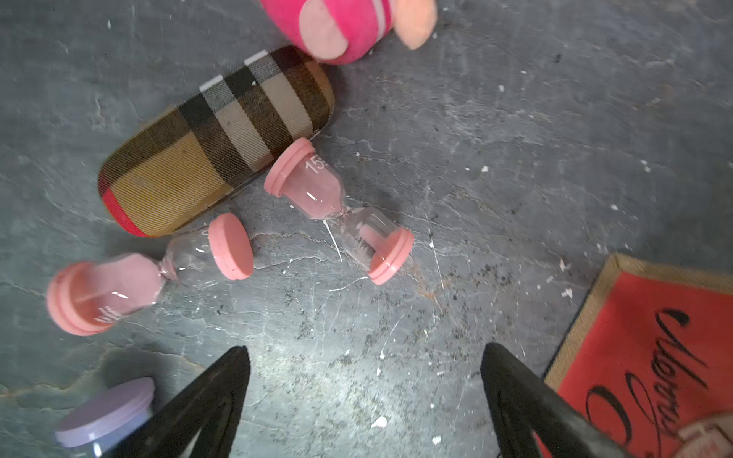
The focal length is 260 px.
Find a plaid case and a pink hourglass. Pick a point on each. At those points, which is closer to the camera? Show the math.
Plaid case: at (202, 151), depth ≈ 15.6 cm
Pink hourglass: at (378, 242), depth ≈ 18.4 cm
Comparison: 15.6 < 18.4
Closer to the camera: plaid case
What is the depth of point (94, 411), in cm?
15.5
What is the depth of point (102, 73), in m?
0.183
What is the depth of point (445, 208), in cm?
21.7
